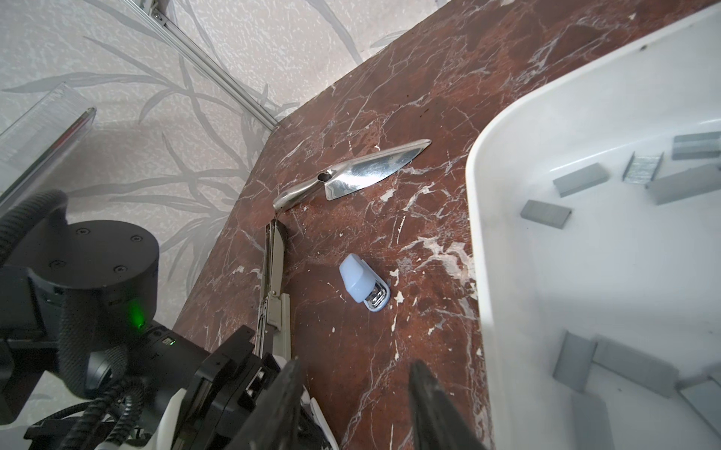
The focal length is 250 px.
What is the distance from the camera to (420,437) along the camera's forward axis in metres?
0.078

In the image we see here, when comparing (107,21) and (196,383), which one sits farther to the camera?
(107,21)

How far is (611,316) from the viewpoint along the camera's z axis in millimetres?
140

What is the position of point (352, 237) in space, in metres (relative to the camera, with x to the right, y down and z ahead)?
(0.001, 0.013, 0.321)

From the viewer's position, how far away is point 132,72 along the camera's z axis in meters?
0.629

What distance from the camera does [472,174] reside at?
16.6 centimetres

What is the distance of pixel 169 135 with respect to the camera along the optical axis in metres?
0.674

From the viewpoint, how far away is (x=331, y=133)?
507 millimetres

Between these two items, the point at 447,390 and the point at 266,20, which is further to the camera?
the point at 266,20

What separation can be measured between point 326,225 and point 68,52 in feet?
2.306

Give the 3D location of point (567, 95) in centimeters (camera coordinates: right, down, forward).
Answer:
(13.5, -7.6, 15.8)

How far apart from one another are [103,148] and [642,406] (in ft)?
2.881

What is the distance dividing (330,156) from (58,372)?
39.5cm

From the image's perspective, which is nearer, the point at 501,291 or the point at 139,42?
the point at 501,291

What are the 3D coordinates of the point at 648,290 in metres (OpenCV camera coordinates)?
(0.158, 0.032, 0.135)

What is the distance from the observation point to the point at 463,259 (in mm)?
214

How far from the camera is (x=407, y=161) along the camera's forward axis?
1.036 ft

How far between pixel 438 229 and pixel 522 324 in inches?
4.25

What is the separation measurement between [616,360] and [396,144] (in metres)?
0.288

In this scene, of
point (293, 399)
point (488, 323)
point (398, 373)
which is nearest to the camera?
point (293, 399)

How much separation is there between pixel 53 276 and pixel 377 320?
22.0 centimetres

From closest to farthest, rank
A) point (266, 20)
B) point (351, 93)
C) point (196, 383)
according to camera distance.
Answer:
point (196, 383) < point (351, 93) < point (266, 20)

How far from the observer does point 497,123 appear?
0.172m
